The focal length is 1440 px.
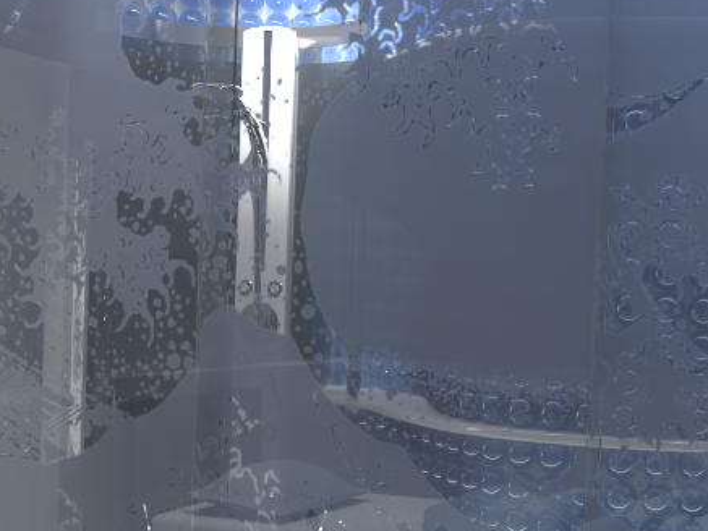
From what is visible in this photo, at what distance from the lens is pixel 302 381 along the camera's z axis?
371cm

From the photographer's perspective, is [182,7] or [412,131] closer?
[412,131]

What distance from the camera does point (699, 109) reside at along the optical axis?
3.32 m

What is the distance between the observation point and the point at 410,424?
142 inches

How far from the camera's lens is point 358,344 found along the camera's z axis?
3.65m

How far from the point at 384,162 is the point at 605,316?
0.69 metres

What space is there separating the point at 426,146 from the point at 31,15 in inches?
48.5

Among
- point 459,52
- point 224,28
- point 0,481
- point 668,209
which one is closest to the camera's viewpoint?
point 668,209

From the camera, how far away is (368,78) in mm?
3658

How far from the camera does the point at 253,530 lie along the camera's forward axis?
3.75 meters

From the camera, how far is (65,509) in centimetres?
400

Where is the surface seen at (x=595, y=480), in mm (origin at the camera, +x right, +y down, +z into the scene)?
(577, 513, 3388)

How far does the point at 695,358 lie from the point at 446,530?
0.76m

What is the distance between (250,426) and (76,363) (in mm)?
560

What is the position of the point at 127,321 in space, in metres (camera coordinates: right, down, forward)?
(-0.61, 0.15, 3.94)

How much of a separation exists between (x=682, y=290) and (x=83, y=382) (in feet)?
5.48

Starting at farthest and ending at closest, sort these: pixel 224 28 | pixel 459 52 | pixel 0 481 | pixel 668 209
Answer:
pixel 0 481, pixel 224 28, pixel 459 52, pixel 668 209

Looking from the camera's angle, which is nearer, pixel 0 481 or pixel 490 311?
pixel 490 311

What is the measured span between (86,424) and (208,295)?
53cm

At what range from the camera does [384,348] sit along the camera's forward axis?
3.63 m

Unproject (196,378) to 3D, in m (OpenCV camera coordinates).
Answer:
(-0.41, 0.30, 3.83)

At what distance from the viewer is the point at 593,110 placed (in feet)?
11.3
